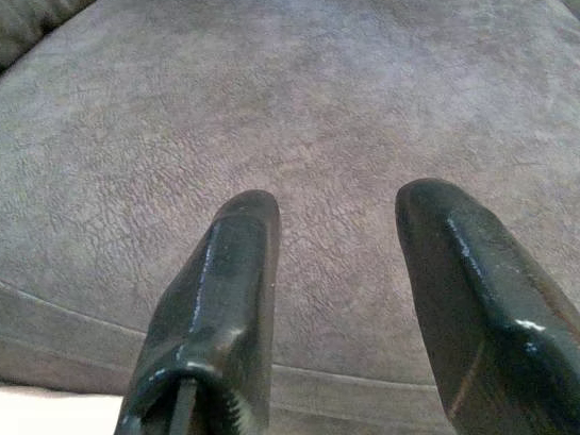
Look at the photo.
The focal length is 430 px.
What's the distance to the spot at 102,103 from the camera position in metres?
approx. 0.273 meters
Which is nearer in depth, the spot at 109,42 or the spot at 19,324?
the spot at 19,324
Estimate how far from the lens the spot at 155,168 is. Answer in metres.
approx. 0.252 meters
